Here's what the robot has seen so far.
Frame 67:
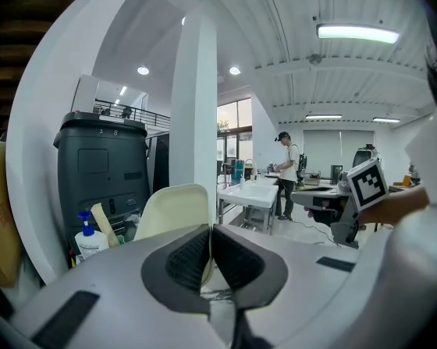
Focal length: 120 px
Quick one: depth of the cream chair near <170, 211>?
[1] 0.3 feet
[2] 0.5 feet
2
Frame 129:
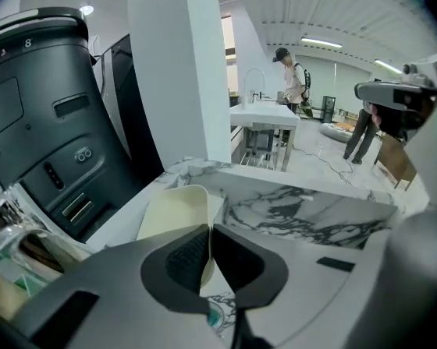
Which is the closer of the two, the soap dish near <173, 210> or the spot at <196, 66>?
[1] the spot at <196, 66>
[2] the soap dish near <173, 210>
2
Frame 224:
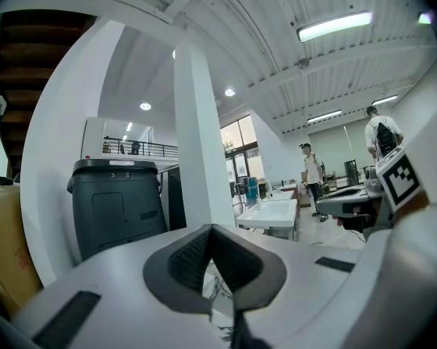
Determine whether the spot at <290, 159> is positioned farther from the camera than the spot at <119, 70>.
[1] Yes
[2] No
1
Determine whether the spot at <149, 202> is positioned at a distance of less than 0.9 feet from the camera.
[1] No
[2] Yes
1
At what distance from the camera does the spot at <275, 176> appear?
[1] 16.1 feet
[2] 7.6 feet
1
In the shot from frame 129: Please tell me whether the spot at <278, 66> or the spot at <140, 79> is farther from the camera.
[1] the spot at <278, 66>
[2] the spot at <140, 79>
1
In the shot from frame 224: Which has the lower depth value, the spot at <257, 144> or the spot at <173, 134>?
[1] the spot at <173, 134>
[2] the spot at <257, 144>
2
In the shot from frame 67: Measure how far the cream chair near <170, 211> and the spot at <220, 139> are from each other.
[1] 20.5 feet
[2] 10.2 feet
1
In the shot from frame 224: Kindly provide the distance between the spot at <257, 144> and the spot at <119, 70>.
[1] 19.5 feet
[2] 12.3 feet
1
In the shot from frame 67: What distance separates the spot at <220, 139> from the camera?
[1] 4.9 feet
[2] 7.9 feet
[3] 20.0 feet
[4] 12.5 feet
3
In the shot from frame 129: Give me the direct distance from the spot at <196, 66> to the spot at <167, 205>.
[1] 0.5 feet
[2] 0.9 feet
2
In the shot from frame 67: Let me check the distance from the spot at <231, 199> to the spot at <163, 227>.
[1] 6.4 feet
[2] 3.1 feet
2
